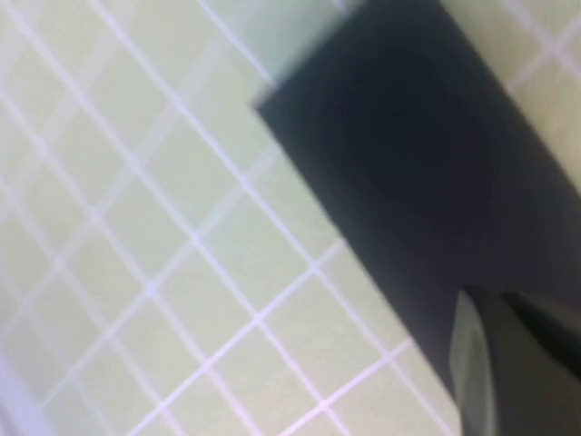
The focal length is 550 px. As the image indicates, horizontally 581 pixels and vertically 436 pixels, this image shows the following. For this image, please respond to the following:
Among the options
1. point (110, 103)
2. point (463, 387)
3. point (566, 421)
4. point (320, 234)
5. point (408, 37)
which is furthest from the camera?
point (110, 103)

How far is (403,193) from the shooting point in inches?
7.69

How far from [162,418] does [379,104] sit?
0.207 meters

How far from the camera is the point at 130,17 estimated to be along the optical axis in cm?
28.0

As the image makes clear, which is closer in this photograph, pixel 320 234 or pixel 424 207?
pixel 424 207

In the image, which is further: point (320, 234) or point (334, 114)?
point (320, 234)

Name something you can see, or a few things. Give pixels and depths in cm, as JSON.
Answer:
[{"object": "black lid", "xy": [418, 163], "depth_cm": 19.3}]

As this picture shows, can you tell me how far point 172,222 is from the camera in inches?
11.20

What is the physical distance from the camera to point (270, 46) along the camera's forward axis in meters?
0.249

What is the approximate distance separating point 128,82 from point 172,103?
0.098 ft

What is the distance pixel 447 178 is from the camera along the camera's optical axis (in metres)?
0.193

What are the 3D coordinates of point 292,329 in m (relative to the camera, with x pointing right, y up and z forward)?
(0.002, -0.047, 0.261)

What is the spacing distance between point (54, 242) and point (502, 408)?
29.7 cm

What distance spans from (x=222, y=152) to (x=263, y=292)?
0.233ft

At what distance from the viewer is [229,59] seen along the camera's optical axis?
10.18 inches

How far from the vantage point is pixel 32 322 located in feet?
1.101

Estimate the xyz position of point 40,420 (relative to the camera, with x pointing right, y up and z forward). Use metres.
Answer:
(-0.152, -0.116, 0.339)

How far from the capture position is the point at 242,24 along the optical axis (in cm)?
25.3
